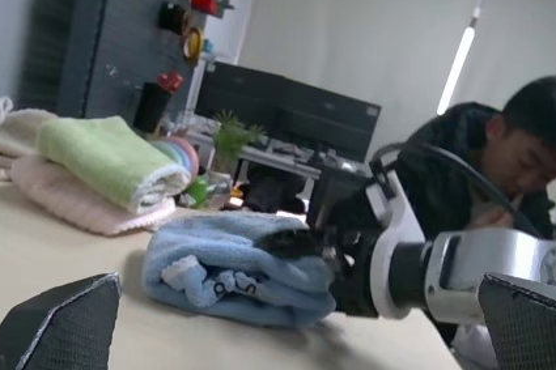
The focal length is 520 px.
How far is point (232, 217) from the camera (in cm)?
46.8
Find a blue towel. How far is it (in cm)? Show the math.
Location: (203, 264)
Opposite edges: (145, 260), (332, 276)
Size in pixels = √((332 − 145)² + (276 − 260)²) = 188 px
Actual size ≈ 13.8 cm
Distance from the camera = focal length × actual size / size in pixels = 520 × 13.8 / 188 = 38.2 cm
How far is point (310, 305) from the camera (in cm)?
38.8
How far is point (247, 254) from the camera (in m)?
0.38
